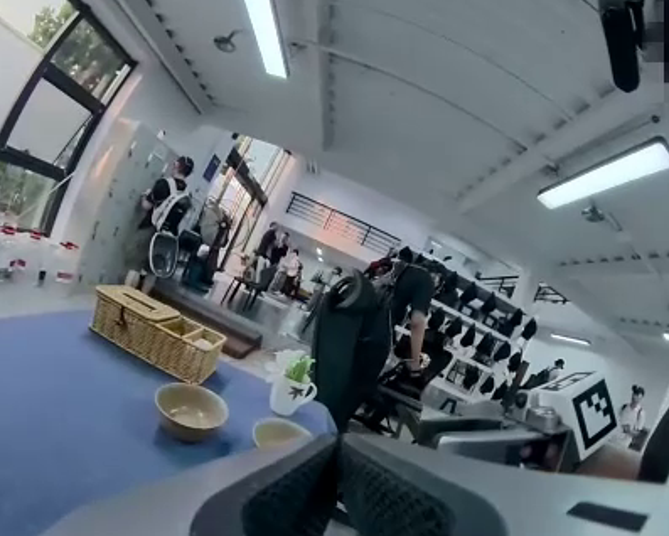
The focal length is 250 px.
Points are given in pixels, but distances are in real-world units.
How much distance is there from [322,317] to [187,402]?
0.517m

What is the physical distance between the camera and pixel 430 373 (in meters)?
1.921

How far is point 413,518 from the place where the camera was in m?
0.052

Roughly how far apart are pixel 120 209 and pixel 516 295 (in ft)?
16.756

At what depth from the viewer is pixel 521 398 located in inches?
8.63

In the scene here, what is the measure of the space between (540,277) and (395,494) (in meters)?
4.227

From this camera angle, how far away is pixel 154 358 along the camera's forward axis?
0.451 meters

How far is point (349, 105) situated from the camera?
8.257 feet

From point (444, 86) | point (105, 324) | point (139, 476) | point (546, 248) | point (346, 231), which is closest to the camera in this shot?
point (139, 476)

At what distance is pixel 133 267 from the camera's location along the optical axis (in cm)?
263.8

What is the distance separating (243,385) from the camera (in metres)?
0.562

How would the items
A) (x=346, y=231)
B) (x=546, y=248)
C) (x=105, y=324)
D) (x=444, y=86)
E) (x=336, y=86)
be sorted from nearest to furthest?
(x=105, y=324) < (x=444, y=86) < (x=336, y=86) < (x=546, y=248) < (x=346, y=231)

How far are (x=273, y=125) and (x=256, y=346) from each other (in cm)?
296.0

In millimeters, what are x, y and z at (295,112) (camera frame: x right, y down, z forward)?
(-462, -1913, 2908)

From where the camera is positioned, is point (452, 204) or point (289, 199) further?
point (289, 199)

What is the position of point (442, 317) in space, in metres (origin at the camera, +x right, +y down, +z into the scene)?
(1.145, 0.507, 2.530)

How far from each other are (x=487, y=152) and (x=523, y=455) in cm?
278.3

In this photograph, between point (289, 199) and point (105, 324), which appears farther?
point (289, 199)

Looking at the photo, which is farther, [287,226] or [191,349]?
[287,226]

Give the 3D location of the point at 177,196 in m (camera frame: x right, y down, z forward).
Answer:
(-1.617, -0.786, 2.407)

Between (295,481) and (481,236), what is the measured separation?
387.8 cm

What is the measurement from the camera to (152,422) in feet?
0.989

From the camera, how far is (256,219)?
4.510 meters
